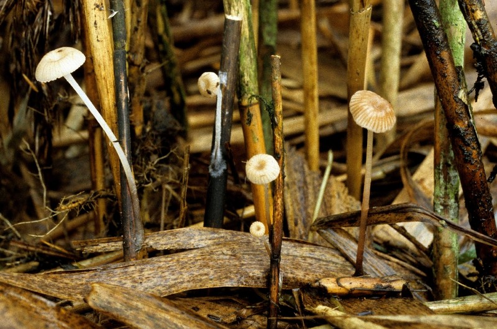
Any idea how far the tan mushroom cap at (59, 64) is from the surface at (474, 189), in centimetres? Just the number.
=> 10.0
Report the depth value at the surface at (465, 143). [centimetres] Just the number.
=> 16.4
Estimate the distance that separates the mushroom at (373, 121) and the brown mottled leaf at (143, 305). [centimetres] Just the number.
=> 6.3
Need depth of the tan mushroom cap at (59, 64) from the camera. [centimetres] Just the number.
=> 15.2
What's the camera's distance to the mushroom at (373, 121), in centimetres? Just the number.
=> 15.2
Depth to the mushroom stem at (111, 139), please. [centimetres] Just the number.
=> 16.3
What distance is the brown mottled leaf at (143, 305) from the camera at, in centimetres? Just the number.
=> 15.0
